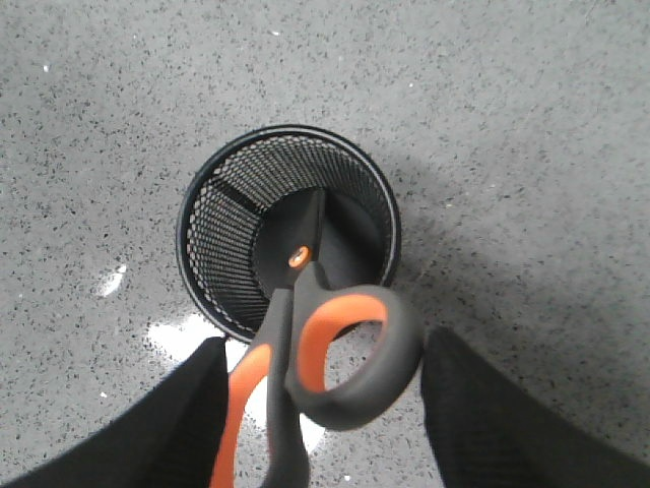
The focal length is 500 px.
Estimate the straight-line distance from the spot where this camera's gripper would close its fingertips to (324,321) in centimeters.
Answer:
1.7

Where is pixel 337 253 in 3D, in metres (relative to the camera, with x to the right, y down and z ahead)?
(0.005, 0.011, 0.277)

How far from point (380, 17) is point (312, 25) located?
0.137 feet

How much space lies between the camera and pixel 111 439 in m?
0.073

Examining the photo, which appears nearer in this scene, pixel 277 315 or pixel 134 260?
pixel 277 315

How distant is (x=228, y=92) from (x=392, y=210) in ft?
0.547

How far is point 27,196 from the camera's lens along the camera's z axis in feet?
1.016

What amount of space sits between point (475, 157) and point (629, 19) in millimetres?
119

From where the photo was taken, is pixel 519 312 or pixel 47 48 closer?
pixel 519 312

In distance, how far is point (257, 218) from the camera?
10.75 inches

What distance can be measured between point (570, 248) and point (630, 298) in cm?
3.9

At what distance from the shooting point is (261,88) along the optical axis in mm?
306

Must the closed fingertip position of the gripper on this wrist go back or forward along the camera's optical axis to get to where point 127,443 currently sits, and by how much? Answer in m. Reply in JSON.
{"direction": "back", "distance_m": 0.045}

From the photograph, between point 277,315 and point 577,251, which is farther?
point 577,251

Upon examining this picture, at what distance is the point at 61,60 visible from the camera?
0.322 m

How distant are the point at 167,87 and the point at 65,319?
152mm

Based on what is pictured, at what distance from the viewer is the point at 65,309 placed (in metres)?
0.296

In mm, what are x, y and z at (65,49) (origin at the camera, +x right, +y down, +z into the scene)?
(-170, -118, 323)

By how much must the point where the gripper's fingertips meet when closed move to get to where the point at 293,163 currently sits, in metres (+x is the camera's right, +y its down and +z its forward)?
(-0.018, -0.065, 0.119)

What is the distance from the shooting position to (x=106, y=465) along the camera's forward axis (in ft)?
0.218

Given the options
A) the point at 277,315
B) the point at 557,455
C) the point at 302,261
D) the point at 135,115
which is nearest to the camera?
the point at 557,455

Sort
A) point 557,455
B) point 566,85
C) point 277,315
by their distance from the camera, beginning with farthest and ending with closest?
point 566,85 > point 277,315 > point 557,455

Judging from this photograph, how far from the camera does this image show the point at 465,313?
27.3 centimetres

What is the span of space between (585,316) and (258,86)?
22.8 cm

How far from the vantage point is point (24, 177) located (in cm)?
31.2

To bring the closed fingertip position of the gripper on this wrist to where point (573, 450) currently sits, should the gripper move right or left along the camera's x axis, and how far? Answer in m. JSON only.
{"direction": "right", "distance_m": 0.032}

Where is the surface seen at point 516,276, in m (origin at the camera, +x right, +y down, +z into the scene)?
(0.103, 0.023, 0.274)
